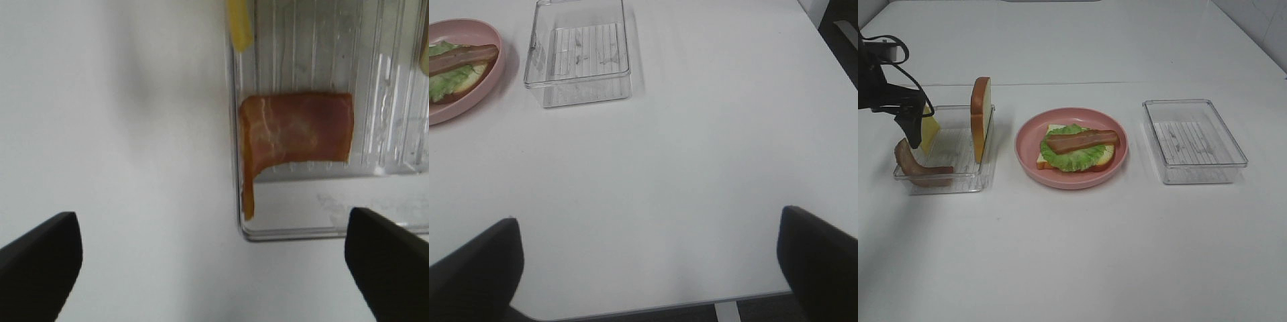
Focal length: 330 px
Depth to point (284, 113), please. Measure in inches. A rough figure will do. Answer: ~8 inches.
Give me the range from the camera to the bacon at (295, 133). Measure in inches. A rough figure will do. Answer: ~8 inches.
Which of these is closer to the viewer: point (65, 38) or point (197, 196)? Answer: Point (65, 38).
